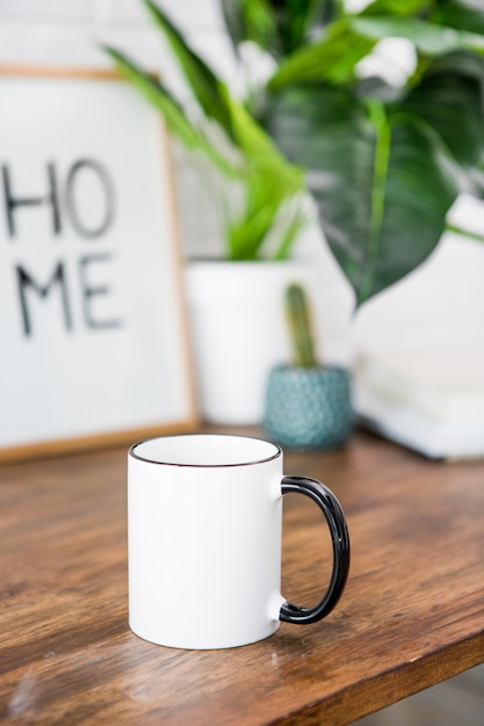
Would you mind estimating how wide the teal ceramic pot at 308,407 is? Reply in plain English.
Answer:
I'd put it at 0.070 m.
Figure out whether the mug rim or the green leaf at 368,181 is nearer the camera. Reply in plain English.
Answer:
The mug rim is nearer the lens.
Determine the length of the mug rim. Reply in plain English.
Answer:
Approximately 0.083 m.
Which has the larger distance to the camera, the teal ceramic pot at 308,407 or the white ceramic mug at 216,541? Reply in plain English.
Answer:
Looks like the teal ceramic pot.
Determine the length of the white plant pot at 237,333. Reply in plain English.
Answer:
Around 0.136 m, longest side.
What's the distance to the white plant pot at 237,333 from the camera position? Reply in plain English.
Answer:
Roughly 1.174 m from the viewpoint.
